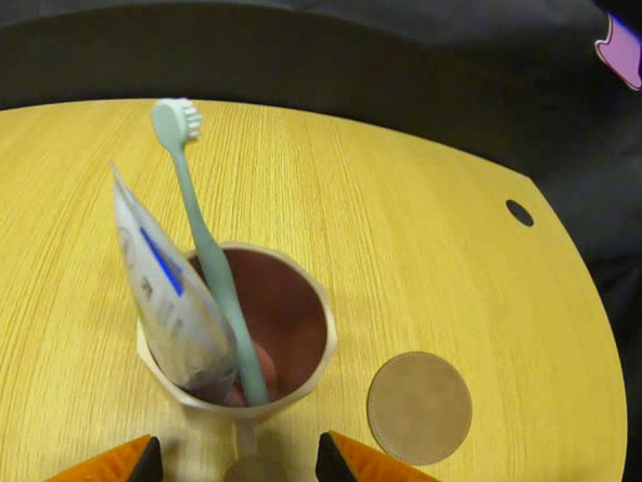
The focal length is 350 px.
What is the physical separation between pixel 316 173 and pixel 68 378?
0.31 m

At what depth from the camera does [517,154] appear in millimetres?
520

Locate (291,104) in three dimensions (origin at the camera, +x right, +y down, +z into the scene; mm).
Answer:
(-30, -215, 447)

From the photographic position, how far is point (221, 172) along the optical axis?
0.33 metres

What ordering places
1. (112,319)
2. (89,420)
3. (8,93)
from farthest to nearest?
(8,93) > (112,319) > (89,420)

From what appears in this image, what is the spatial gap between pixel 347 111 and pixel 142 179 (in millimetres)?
304

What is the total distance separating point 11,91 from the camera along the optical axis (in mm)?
308

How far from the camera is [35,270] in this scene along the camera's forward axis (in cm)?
19.4

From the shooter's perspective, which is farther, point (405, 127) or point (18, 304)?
point (405, 127)

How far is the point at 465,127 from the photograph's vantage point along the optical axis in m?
0.49

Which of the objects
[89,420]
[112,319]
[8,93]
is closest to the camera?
[89,420]

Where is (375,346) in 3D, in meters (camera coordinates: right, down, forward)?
(0.041, 0.082, 0.233)

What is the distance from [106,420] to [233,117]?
400 mm

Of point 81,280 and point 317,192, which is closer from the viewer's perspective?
point 81,280

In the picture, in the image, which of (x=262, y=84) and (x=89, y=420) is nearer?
(x=89, y=420)

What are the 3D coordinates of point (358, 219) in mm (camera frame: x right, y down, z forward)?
(35, -23, 324)

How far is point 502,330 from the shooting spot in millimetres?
283

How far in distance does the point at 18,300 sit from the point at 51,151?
0.742 feet

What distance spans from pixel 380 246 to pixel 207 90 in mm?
321

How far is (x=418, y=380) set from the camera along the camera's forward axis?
8.86 inches

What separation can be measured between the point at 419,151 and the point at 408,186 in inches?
4.65

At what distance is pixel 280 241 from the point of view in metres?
0.28

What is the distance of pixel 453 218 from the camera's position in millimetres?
379
